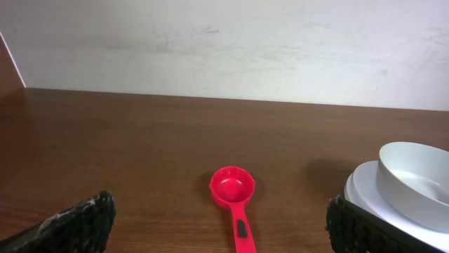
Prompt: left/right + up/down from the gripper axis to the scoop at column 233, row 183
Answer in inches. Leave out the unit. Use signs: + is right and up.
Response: 0.5, -5.6

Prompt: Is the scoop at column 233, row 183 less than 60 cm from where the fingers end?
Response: yep

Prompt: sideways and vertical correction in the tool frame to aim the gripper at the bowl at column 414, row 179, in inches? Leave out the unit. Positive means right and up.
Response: 10.2, -5.0

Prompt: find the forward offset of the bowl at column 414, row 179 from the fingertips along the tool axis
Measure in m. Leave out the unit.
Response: 0.175

